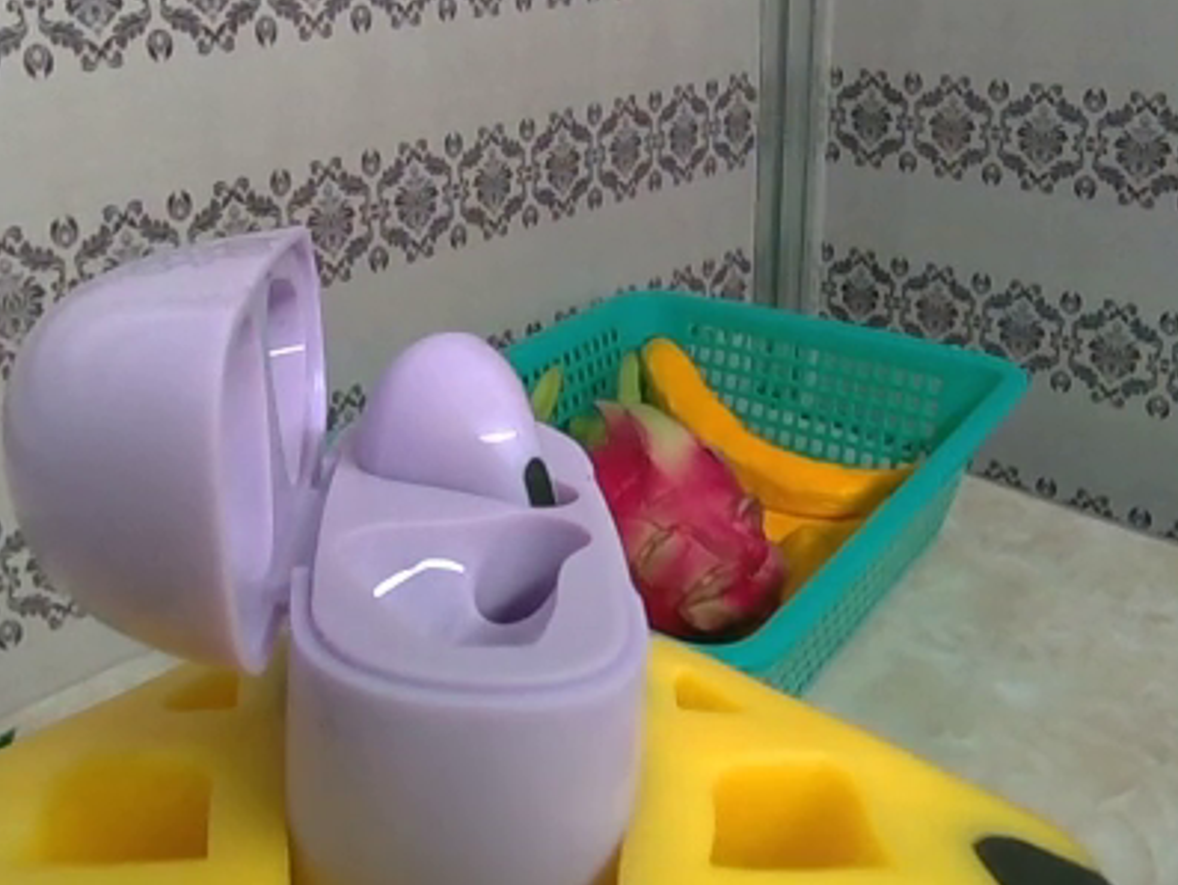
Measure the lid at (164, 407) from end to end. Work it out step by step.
Physical span ≈ 2.5 cm
Endpoints: (164, 253), (164, 648)
Apparent span = 648 − 253 = 395 px
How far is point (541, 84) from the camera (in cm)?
72.3
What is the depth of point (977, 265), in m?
0.799
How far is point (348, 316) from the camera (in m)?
0.662
